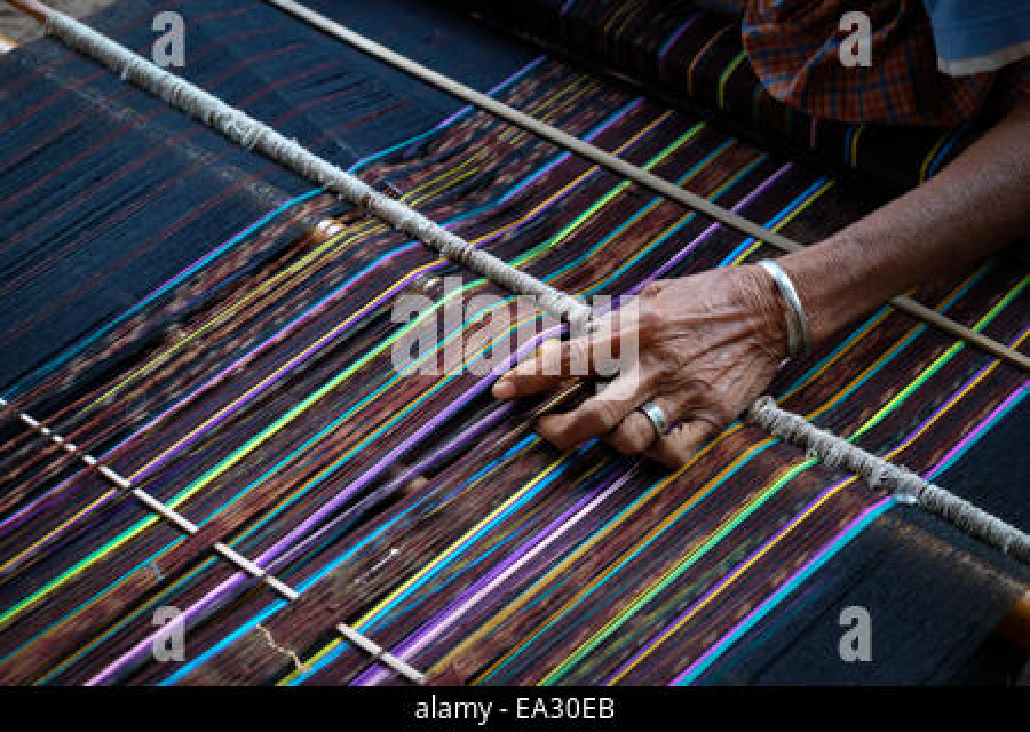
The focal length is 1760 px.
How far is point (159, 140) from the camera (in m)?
1.108
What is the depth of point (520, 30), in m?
1.236
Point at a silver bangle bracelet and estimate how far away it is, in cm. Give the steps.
Location: (793, 309)
Edges: (770, 259), (806, 353)
Size in pixels = sqrt((806 - 770)^2 + (353 - 259)^2) = 101 px
Physical size: about 5.6 cm
Depth = focal length * physical size / size in pixels = 1760 * 5.6 / 101 = 97.6 cm
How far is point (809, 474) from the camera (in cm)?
92.4
